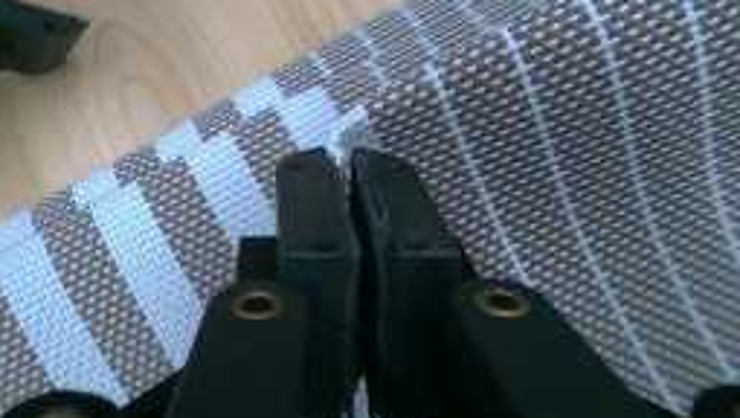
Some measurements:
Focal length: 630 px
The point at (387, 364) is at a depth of 8.2 centimeters.
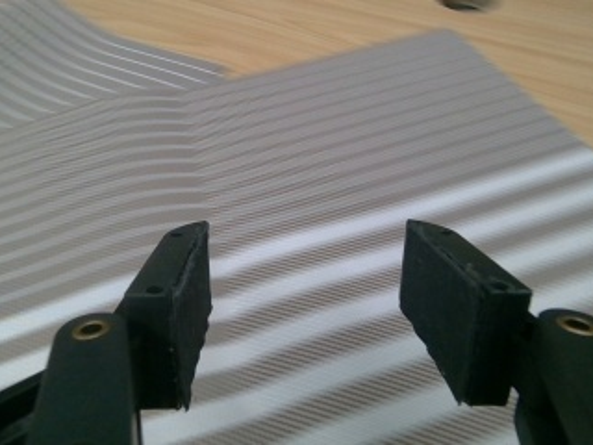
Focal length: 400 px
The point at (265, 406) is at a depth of 16.6 centimeters.
